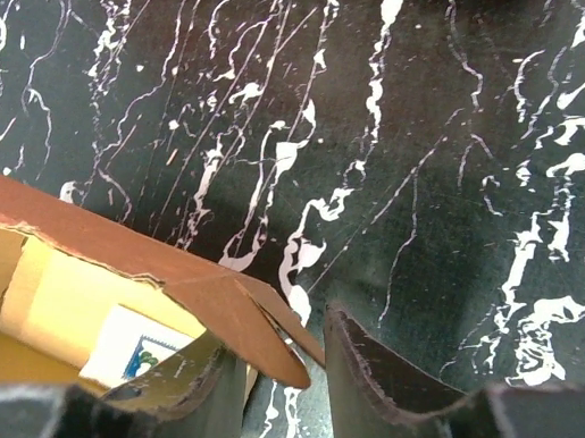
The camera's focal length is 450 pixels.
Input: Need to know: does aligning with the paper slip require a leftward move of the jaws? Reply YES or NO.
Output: YES
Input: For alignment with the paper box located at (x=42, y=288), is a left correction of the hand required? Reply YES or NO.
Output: YES
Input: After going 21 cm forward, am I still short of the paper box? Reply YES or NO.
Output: NO
